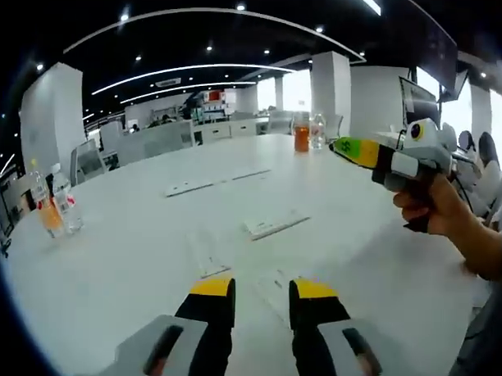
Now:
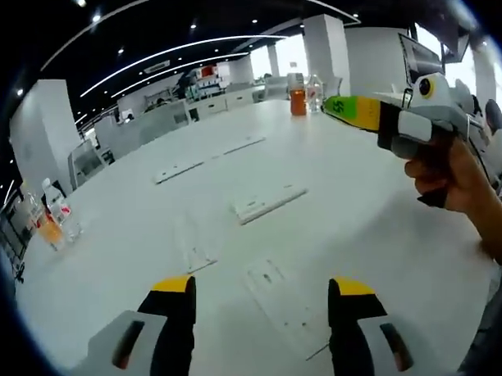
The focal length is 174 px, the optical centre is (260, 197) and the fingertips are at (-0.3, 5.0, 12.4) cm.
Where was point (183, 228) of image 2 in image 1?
[196, 240]
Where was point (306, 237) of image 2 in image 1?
[309, 254]
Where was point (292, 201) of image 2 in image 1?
[297, 225]
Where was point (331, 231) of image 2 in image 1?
[331, 250]
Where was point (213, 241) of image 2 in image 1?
[227, 252]
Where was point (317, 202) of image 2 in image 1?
[319, 227]
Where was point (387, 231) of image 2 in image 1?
[382, 255]
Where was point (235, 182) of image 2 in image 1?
[244, 205]
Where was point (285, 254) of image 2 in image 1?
[291, 268]
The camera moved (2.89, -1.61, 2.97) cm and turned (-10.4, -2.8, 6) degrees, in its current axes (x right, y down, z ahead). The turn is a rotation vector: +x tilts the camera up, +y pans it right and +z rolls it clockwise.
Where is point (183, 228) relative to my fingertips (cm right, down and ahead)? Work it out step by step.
Same point in image 1: (196, 240)
Lens distortion: too large to triangulate
Estimated depth: about 22.3 cm
Right of the camera: about -10.7 cm
Down from the camera: about 4.3 cm
Offset = (right, down, depth) - fingertips = (-10.7, 4.3, 22.3) - (-0.3, 5.0, 12.4) = (-10.4, -0.7, 9.9) cm
Between the fingers? no
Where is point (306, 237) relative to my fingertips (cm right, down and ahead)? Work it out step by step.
Same point in image 1: (309, 254)
Lens distortion: too large to triangulate
Estimated depth: about 18.2 cm
Right of the camera: about 5.0 cm
Down from the camera: about 4.5 cm
Offset = (right, down, depth) - fingertips = (5.0, 4.5, 18.2) - (-0.3, 5.0, 12.4) = (5.3, -0.5, 5.8) cm
Between the fingers? no
